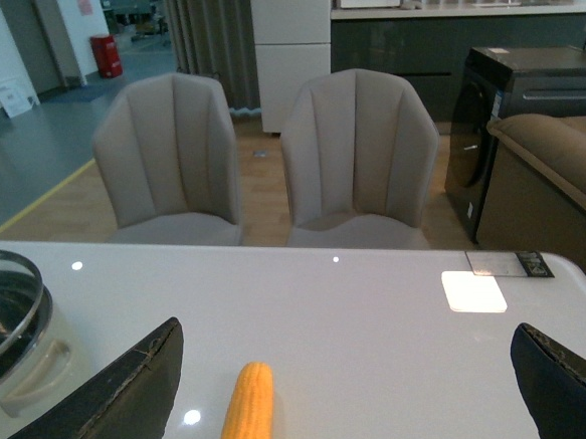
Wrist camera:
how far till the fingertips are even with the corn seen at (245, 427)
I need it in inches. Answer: 6.6 inches.
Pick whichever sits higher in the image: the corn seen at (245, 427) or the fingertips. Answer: The fingertips.
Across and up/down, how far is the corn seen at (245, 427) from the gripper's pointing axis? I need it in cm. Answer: Left by 7.4 centimetres / down by 27.4 centimetres.
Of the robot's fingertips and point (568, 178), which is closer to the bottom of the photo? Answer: The robot's fingertips.
